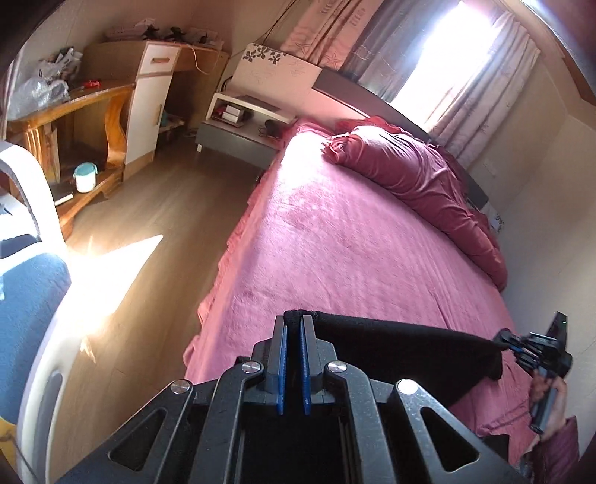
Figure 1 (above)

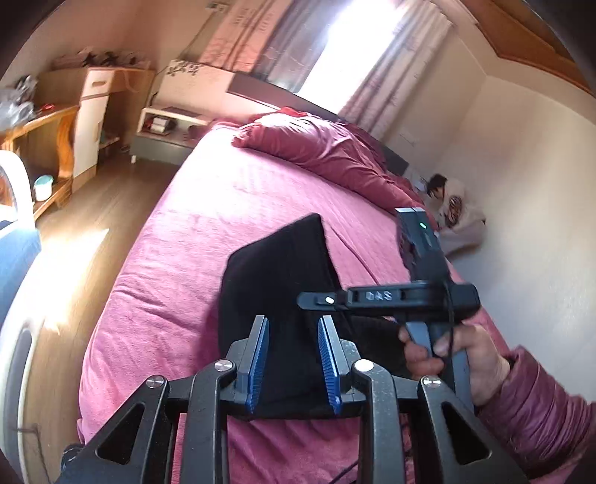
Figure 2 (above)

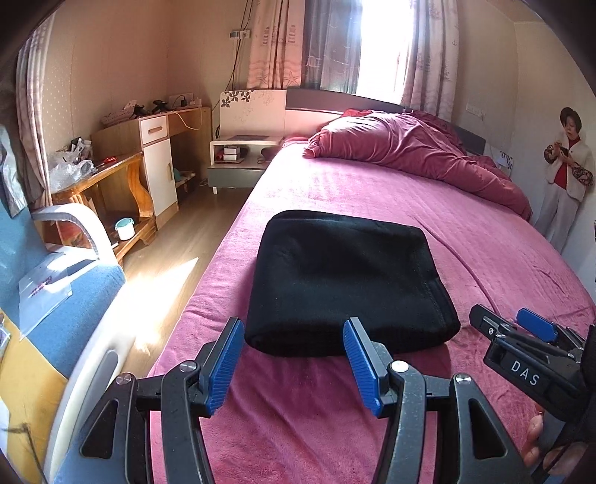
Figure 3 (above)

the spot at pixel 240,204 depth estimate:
161 centimeters
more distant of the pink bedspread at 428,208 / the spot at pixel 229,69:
the spot at pixel 229,69
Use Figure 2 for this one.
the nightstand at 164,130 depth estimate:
128 centimeters
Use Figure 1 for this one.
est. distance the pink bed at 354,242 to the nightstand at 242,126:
122 centimeters
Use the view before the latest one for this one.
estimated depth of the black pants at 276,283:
26 centimeters
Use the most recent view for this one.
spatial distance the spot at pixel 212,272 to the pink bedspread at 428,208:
69 centimeters
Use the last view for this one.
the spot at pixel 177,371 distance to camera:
7 centimeters
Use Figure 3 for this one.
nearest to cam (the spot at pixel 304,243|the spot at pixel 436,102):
the spot at pixel 304,243
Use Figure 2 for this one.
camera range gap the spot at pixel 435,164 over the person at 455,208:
47 centimeters
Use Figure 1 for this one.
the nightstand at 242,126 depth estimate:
129 centimeters
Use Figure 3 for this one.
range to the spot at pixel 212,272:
39 centimeters
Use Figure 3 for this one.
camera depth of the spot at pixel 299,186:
71 centimeters
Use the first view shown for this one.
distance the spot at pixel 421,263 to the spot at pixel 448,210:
58 centimeters
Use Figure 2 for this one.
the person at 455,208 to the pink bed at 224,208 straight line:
215 centimeters
